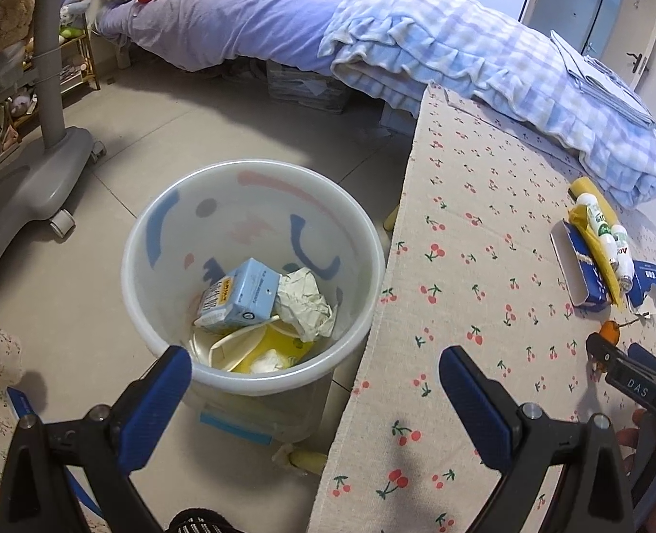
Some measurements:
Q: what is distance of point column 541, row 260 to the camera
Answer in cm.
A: I'd say 23.0 cm.
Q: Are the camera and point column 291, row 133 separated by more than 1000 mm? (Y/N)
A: N
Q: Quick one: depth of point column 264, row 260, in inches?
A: Looks like 13.5 in.
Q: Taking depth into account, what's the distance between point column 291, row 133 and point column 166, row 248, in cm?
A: Roughly 67.1 cm in a straight line.
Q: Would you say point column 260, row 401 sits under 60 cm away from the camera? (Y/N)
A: Y
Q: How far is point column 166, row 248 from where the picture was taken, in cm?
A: Approximately 22.5 cm.
